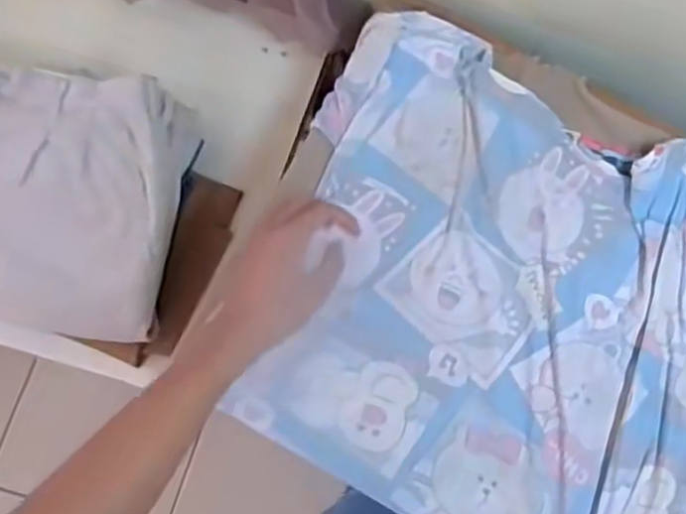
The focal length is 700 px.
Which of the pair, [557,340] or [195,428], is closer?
[195,428]

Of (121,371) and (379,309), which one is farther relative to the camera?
(121,371)

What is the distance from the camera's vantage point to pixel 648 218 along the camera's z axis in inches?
25.87

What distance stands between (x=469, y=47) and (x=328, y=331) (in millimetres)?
332

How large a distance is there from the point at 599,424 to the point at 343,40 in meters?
0.528

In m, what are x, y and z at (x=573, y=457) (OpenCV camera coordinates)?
(0.214, 0.188, 0.615)

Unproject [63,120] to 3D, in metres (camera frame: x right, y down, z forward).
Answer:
(-0.297, -0.148, 0.850)

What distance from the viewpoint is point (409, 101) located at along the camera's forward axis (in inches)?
29.48

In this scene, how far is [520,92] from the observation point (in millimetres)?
701

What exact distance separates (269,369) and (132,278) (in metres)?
0.207

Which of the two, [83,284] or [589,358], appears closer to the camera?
[589,358]

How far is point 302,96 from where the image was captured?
0.941m

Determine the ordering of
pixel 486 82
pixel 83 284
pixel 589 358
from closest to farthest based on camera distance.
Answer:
1. pixel 589 358
2. pixel 486 82
3. pixel 83 284

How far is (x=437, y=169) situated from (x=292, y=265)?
23.2 cm

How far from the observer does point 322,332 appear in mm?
699

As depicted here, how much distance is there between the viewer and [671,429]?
60.2cm

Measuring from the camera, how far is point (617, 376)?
624mm

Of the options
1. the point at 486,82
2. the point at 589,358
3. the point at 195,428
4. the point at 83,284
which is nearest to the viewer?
the point at 195,428

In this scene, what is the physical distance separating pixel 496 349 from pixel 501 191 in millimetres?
159

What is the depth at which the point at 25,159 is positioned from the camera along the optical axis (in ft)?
2.796

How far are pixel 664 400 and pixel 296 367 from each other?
1.172ft

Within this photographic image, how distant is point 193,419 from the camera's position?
1.712 feet

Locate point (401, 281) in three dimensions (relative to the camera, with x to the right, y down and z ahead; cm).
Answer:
(6.1, 2.5, 69.6)
